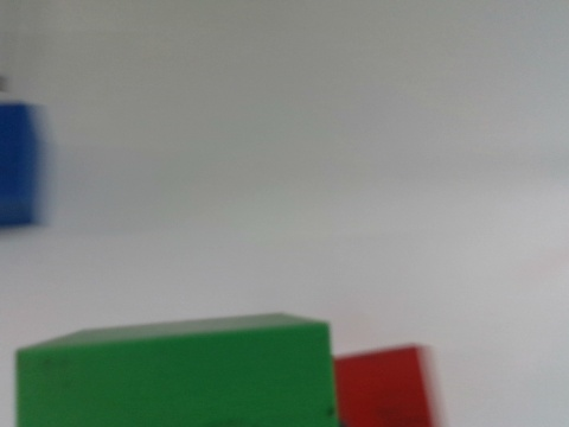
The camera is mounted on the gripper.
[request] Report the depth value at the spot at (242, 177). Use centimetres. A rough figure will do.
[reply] 31 centimetres
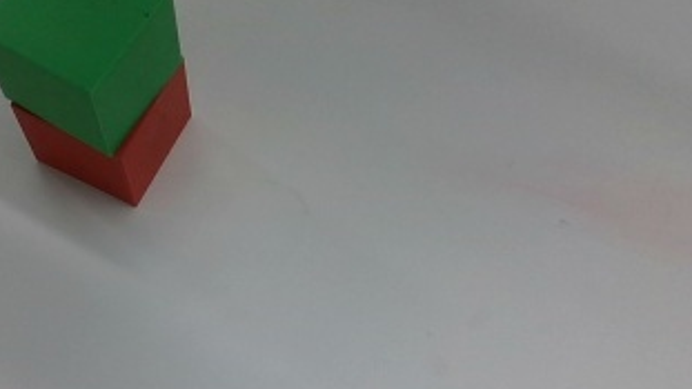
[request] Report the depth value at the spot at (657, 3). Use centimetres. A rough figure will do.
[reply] 48 centimetres
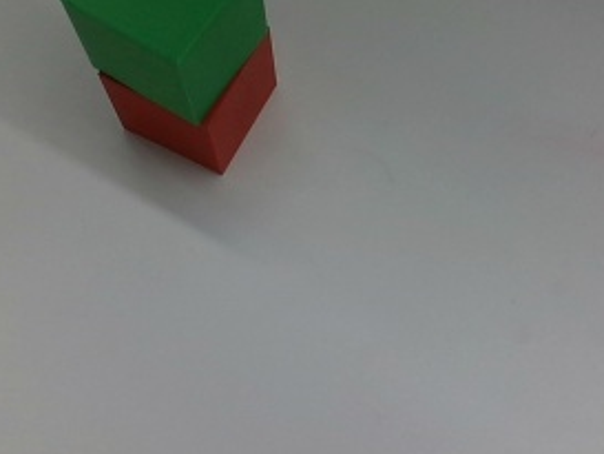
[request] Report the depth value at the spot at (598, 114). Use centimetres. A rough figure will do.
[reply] 43 centimetres
